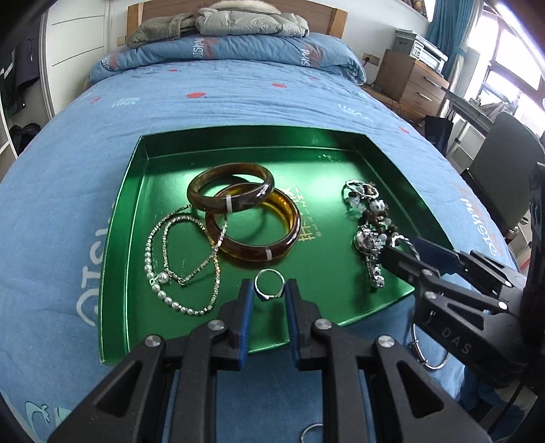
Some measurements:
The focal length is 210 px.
Input: point (388, 298) or point (293, 97) nearer to camera
(A) point (388, 298) (B) point (293, 97)
Output: (A) point (388, 298)
Input: point (341, 266) or point (322, 163) nearer to camera
(A) point (322, 163) (B) point (341, 266)
Output: (B) point (341, 266)
Input: point (383, 67) or point (165, 200) nearer to camera
(A) point (165, 200) (B) point (383, 67)
Output: (A) point (165, 200)
Input: Is point (247, 196) more than 6 centimetres from where the picture was taken?
(A) Yes (B) No
Output: (A) Yes
